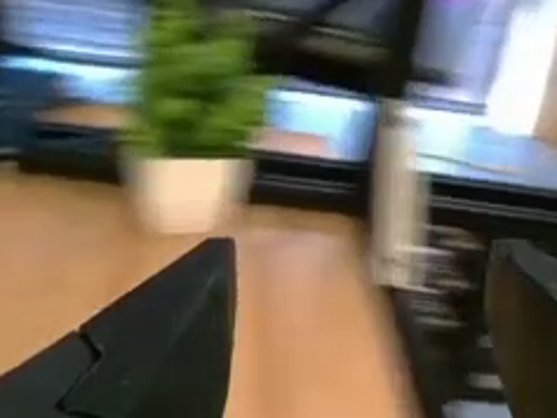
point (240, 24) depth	56.5 centimeters
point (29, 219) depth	58.8 centimeters
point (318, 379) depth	48.3 centimeters
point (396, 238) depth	60.1 centimeters
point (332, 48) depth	90.5 centimeters
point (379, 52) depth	61.8 centimeters
